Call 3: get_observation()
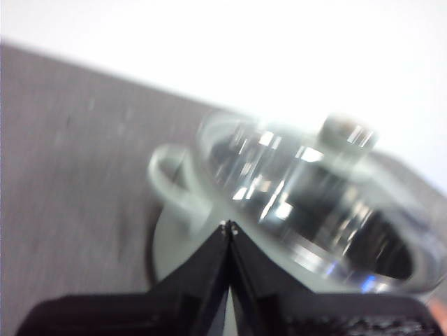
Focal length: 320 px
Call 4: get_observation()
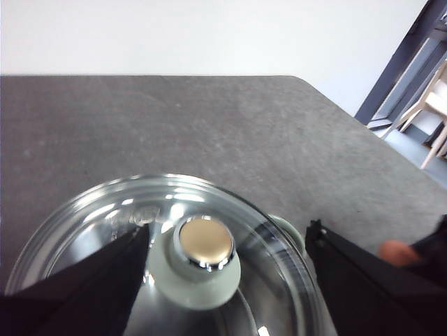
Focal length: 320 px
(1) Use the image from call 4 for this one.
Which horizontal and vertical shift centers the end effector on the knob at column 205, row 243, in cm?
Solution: 1.6 to the left, 5.6 down
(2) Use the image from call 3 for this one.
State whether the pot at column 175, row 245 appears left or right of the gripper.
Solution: left
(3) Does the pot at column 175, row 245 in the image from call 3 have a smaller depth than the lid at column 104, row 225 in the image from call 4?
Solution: Yep
